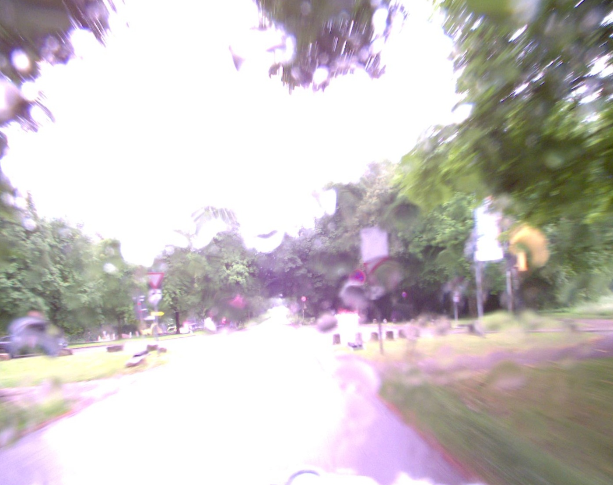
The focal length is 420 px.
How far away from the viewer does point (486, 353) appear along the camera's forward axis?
41.9 ft

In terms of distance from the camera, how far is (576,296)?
49.6m

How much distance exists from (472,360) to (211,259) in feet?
144

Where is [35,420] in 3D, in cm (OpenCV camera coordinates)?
(-439, 280, 621)

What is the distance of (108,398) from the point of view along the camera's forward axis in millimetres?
8185

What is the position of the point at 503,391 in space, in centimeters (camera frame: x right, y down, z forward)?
(384, 290, 823)

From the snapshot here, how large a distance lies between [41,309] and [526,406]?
40161 mm

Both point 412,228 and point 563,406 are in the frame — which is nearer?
point 563,406

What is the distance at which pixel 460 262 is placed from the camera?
38.1 meters

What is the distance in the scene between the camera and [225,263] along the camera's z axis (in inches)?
2183

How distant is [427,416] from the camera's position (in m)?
5.18

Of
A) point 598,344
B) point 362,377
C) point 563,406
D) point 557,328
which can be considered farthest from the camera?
point 557,328

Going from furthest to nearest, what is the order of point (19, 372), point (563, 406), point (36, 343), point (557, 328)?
point (36, 343)
point (557, 328)
point (19, 372)
point (563, 406)

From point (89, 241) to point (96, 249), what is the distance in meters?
3.46

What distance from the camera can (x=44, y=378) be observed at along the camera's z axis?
13178 millimetres

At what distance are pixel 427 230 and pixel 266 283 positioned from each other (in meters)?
19.8

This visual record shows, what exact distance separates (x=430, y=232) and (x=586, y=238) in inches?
530

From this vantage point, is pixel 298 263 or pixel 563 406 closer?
pixel 563 406

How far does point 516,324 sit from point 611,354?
15346 millimetres

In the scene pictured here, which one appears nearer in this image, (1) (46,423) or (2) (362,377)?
(1) (46,423)

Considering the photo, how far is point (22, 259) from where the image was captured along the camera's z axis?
6.43 metres

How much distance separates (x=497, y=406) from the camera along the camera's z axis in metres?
7.57

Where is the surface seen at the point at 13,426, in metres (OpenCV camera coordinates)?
(-4.54, 2.77, 5.91)
